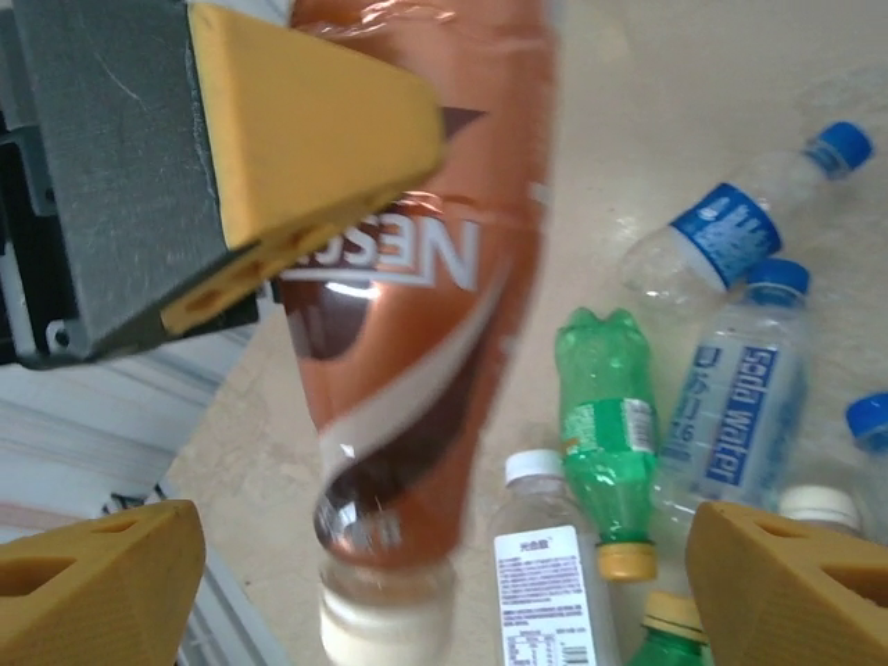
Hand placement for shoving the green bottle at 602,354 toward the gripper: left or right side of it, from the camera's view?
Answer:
right
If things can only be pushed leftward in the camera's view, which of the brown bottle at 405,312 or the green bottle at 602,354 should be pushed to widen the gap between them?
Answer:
the brown bottle
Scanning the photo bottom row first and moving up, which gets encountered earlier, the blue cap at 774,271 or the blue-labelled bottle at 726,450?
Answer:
the blue-labelled bottle
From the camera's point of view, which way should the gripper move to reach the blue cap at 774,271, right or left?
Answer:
right
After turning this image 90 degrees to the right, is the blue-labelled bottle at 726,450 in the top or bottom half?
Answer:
bottom
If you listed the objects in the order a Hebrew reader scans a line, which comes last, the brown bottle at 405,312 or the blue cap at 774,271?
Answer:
the brown bottle
